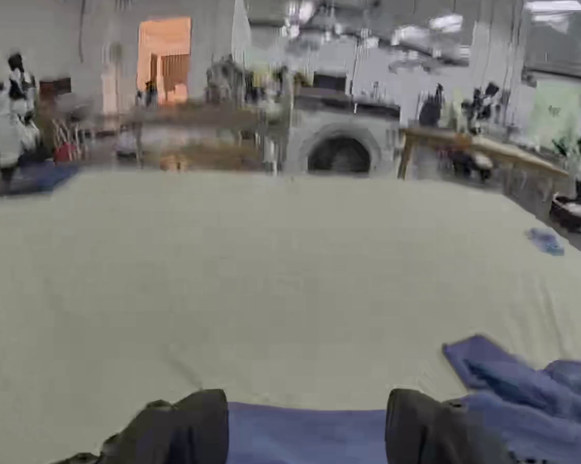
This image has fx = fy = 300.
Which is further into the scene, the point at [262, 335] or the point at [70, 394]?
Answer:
The point at [262, 335].
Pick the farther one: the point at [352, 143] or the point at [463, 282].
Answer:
The point at [352, 143].
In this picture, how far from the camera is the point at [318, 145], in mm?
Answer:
1522 millimeters.
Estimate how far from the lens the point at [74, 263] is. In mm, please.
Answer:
436 millimeters.
